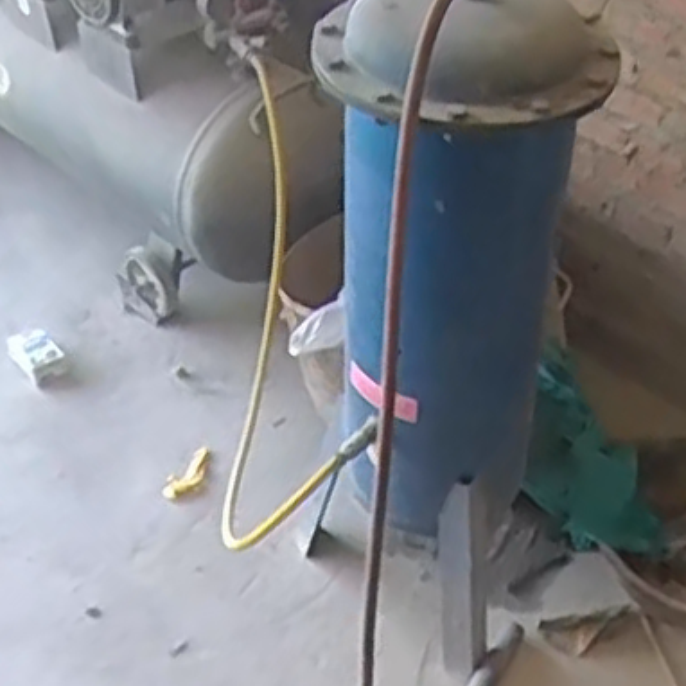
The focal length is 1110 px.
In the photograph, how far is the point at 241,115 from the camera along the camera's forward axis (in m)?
1.743

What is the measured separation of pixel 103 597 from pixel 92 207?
0.856 metres

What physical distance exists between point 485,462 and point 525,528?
32.6cm

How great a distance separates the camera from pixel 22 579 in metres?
1.702

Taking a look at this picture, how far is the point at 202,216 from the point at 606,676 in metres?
0.954

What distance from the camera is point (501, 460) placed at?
58.74 inches

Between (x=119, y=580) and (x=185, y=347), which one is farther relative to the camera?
(x=185, y=347)

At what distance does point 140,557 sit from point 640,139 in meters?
0.995

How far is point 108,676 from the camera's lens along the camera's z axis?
1580 mm

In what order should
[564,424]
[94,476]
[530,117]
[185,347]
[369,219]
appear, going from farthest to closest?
[185,347] → [94,476] → [564,424] → [369,219] → [530,117]

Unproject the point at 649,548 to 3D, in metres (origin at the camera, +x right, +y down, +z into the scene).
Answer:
(0.437, 0.293, 1.570)

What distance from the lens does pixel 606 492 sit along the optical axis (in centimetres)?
158.0

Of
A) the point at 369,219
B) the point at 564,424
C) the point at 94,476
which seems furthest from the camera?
the point at 94,476

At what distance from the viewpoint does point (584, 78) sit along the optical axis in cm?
108.3

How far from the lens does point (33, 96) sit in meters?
2.084

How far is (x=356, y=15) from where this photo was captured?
1.105 m

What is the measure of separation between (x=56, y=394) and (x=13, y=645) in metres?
0.484

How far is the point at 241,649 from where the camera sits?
1.616 meters

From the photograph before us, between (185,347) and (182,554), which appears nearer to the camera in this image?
(182,554)

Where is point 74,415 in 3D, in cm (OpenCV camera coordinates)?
(-45.1, 12.1, 193.1)

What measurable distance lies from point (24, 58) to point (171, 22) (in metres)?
0.413

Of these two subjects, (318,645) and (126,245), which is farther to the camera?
(126,245)

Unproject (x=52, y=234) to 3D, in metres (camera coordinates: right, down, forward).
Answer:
(-0.575, -0.218, 2.256)
